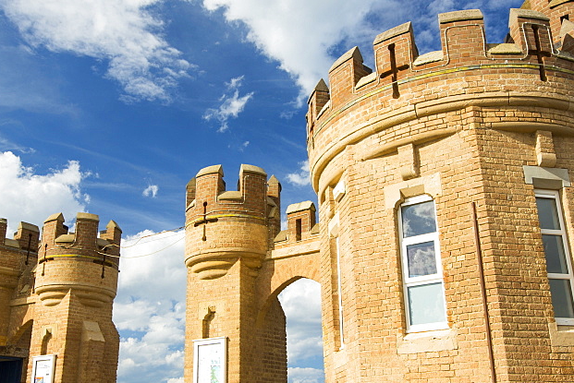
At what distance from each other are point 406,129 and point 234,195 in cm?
718

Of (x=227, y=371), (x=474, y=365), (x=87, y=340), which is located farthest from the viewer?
(x=87, y=340)

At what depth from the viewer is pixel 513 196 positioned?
8718 millimetres

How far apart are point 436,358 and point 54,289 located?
1418 cm

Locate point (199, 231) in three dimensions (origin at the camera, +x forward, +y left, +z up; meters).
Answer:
(15.95, 2.41, -1.10)

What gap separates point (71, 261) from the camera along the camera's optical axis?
18.8m

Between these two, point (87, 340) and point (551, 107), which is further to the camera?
point (87, 340)

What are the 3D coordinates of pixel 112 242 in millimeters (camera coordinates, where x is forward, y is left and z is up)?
(20249, 6125, -1788)

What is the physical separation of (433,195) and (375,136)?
5.02ft

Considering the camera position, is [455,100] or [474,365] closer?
[474,365]

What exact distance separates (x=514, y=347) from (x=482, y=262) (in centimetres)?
123

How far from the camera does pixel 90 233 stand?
1941 cm

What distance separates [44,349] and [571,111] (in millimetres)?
16435

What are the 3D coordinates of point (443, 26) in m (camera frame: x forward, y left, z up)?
(9.83, -2.55, 2.69)

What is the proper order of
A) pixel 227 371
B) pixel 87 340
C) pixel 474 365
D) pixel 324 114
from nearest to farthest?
pixel 474 365 → pixel 324 114 → pixel 227 371 → pixel 87 340

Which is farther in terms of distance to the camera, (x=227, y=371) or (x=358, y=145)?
(x=227, y=371)

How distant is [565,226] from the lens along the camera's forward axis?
8.85 m

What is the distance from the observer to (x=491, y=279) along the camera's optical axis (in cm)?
811

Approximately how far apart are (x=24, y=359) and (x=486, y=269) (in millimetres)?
18000

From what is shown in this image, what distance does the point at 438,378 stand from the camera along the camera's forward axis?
8.10m

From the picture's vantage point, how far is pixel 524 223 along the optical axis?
8571mm

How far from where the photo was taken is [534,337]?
311 inches

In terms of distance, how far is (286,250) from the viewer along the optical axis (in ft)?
50.3
